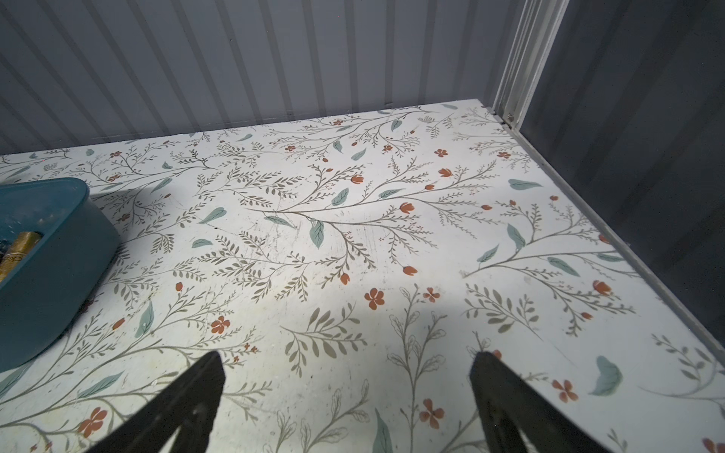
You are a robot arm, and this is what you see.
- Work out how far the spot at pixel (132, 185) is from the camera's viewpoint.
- That's 35.2 centimetres.
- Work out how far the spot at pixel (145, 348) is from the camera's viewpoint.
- That's 20.1 centimetres.
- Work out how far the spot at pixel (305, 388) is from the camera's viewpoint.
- That's 17.3 centimetres.
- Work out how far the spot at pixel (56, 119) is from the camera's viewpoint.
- That's 42.2 centimetres.
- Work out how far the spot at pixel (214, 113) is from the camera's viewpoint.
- That's 42.6 centimetres.
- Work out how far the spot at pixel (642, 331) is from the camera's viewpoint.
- That's 17.8 centimetres.
